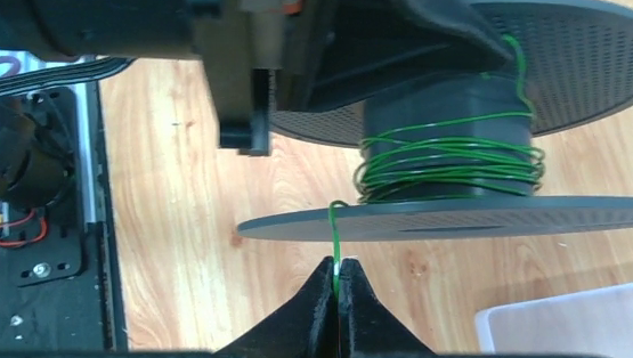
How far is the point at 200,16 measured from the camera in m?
0.09

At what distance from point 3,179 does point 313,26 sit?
1.282 ft

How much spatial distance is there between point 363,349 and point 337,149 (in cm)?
41.2

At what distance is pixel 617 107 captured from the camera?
0.23m

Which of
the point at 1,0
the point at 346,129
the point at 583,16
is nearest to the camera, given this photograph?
the point at 1,0

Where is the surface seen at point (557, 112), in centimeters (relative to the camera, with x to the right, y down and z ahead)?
(12.1, -3.4, 23.7)

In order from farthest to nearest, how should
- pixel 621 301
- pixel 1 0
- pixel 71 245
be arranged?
pixel 71 245
pixel 621 301
pixel 1 0

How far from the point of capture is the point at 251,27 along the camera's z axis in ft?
0.31

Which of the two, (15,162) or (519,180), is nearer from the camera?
(519,180)

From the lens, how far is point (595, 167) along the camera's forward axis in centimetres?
44.6

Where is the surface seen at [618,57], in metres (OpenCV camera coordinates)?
(0.116, -0.047, 0.180)

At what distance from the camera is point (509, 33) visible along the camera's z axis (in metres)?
0.16

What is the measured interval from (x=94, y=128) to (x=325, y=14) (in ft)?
1.61

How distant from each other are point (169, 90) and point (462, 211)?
441 millimetres

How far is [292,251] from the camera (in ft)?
1.52

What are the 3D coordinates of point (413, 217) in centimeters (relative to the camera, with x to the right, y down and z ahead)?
(3.2, 1.3, 15.8)

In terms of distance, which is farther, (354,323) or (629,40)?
(629,40)

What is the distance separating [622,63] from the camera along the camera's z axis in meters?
0.18

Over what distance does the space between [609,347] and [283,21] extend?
43.6 cm

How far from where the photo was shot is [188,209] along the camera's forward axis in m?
0.49

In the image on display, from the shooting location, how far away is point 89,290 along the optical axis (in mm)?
477

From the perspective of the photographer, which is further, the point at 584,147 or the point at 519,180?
the point at 584,147

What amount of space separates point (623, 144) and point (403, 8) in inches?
17.31
